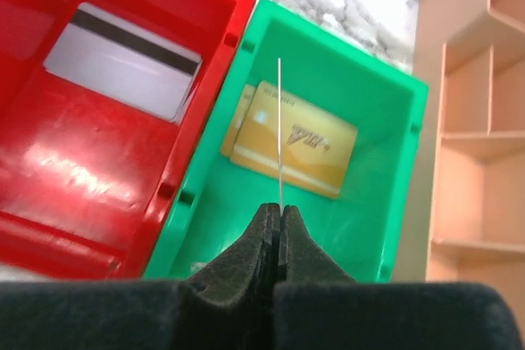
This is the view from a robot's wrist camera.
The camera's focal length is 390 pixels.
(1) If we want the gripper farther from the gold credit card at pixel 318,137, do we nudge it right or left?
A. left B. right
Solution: A. left
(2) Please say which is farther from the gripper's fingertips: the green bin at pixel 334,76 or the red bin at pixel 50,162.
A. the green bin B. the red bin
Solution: B. the red bin
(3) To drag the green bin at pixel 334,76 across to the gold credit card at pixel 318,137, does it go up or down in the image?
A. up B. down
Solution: B. down
